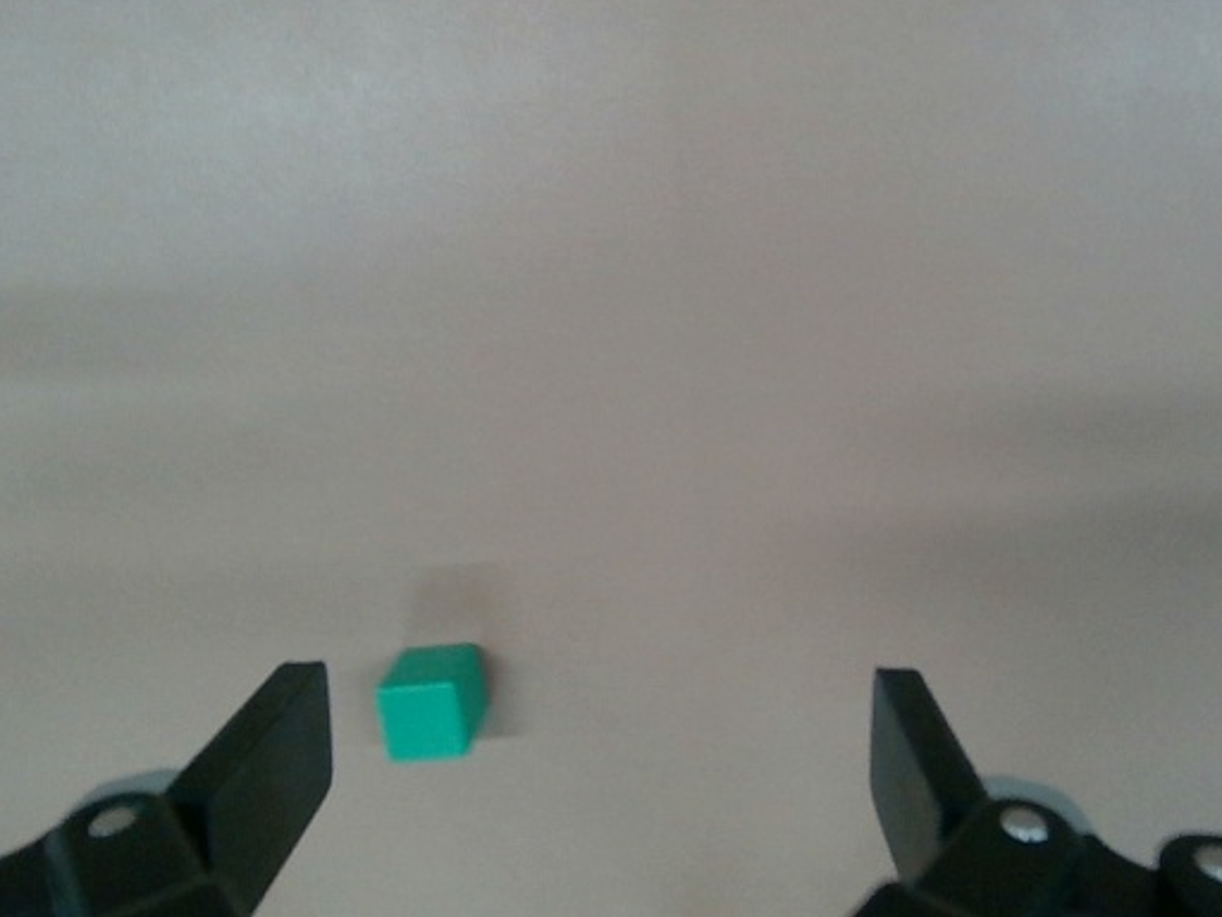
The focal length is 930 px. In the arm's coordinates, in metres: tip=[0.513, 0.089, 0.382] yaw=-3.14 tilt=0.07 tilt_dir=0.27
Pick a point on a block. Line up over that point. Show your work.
Block: at (435, 684)
Spot straight below the gripper: (689, 368)
Gap right in the picture: about -0.148 m
Gap up in the picture: about -0.181 m
Picture right, in the arm's axes = (cos(yaw), sin(yaw)) = (cos(-3.14), sin(-3.14)) = (-1.000, -0.002)
Picture up, in the arm's axes = (-sin(yaw), cos(yaw)) = (0.002, -1.000)
Move = gap right * picture right + gap up * picture up = -0.148 * (-1.000, -0.002) + (-0.181) * (0.002, -1.000) = (0.148, 0.181) m
New position = tip + move = (0.513, 0.089) + (0.148, 0.181) = (0.661, 0.270) m
Distance to move = sqrt(0.148^2 + 0.181^2) = 0.234 m
Lined up before the move (within 0.02 m)? 0.234 >= 0.02, so no
